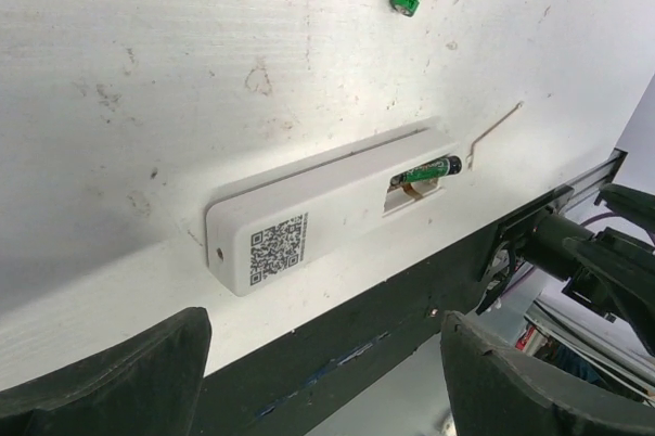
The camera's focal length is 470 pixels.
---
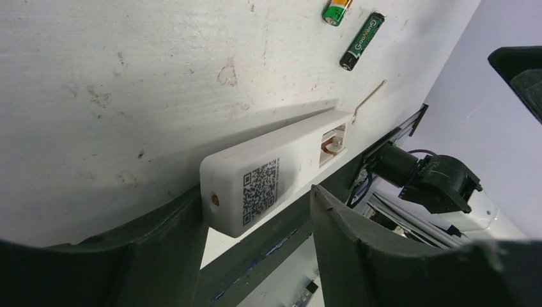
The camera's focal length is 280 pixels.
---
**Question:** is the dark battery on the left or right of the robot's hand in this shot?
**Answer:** right

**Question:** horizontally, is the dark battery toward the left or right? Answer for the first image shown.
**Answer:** right

